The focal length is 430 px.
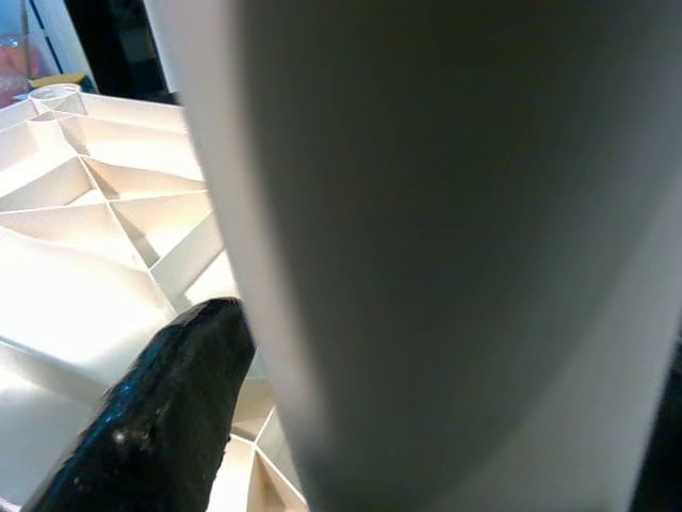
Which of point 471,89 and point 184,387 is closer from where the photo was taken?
point 471,89

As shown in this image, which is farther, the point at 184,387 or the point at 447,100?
the point at 184,387

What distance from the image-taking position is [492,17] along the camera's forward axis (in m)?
0.041

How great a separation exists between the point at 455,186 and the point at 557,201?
0.013 meters

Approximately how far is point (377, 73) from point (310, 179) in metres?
0.014

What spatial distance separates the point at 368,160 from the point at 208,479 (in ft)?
0.187

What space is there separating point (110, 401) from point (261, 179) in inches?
1.55

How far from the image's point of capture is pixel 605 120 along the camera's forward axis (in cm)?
4.6

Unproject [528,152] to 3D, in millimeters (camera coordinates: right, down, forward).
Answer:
(20, -11, 46)

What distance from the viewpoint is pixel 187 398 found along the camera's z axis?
0.218 ft

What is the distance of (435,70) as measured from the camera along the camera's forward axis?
0.042m

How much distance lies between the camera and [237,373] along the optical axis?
0.276ft

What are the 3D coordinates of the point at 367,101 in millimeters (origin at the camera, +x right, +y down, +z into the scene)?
(3, -15, 44)

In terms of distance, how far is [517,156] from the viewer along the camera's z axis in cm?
4.5

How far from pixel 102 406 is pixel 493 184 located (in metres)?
0.061

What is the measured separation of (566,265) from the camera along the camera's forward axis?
5.2 centimetres

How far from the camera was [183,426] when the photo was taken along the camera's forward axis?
65mm

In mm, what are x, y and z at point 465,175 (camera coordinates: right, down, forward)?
(13, -8, 45)

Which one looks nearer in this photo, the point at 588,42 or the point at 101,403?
the point at 588,42

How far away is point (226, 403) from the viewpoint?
0.079 metres
